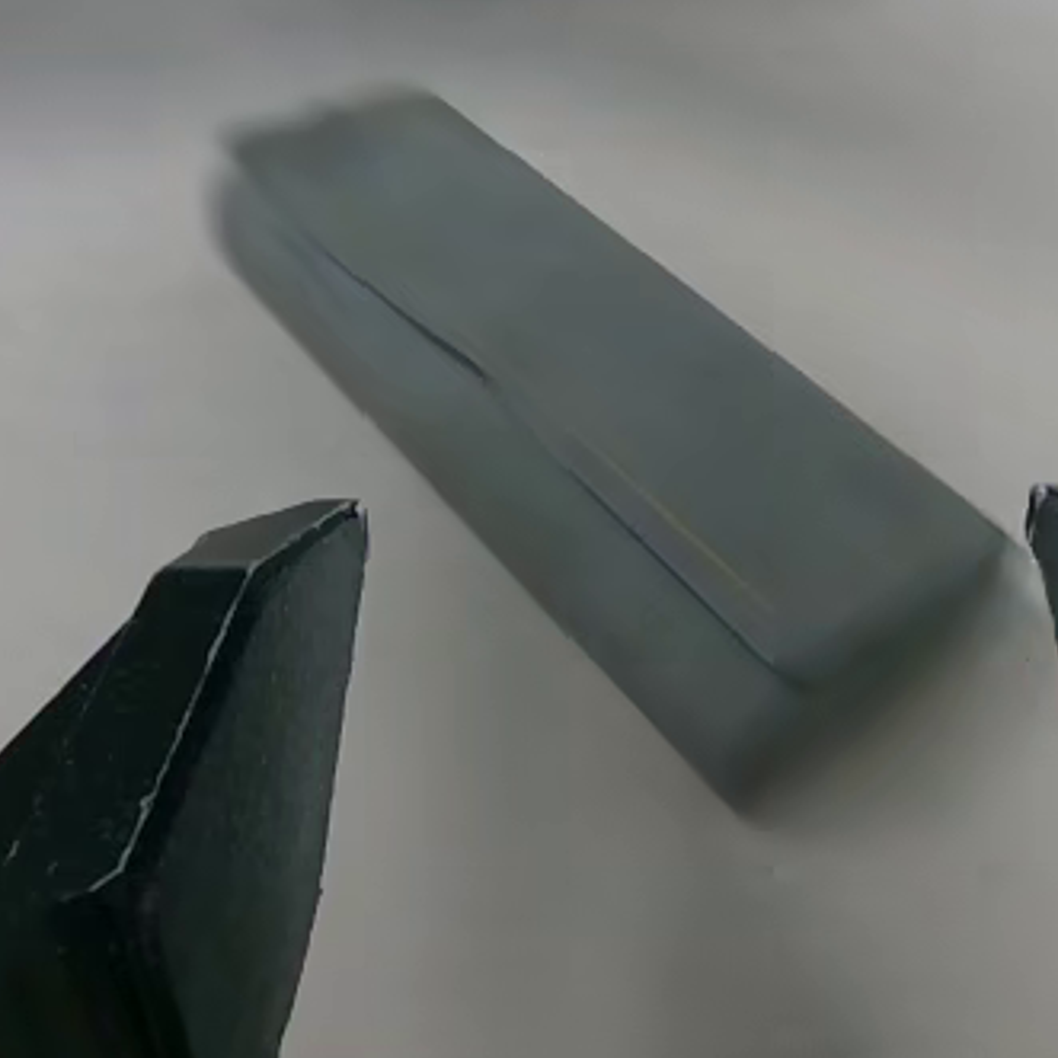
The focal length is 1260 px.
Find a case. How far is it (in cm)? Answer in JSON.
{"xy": [602, 423], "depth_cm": 18.0}
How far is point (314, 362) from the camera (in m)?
0.23
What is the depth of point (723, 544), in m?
0.16
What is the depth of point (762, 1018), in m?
0.14
